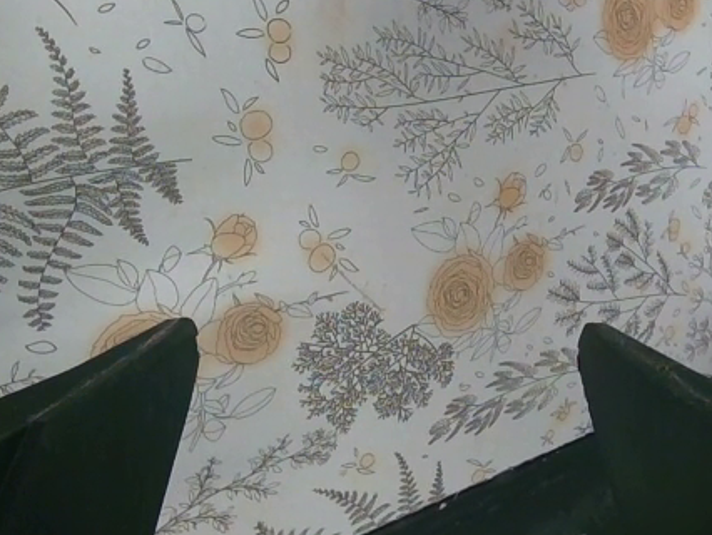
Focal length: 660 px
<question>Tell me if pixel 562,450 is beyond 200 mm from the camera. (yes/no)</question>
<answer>yes</answer>
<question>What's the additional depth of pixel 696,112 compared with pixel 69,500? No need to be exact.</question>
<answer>Pixel 696,112 sits 279 mm further back.</answer>
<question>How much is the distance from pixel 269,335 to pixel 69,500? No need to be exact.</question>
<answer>About 178 mm apart.</answer>
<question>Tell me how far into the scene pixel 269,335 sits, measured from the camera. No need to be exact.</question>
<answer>About 273 mm from the camera.</answer>
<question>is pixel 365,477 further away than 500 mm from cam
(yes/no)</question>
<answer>no</answer>
